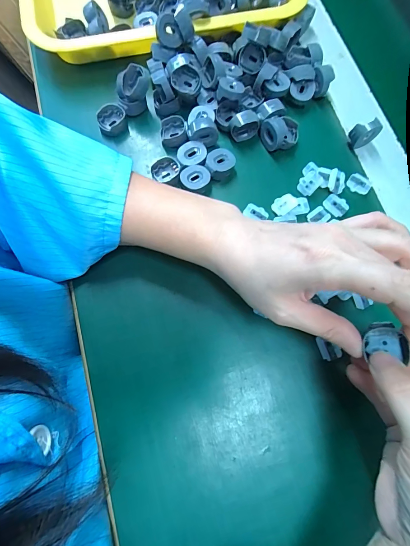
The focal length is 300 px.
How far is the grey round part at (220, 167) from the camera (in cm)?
29.0
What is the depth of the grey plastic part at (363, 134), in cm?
29.3
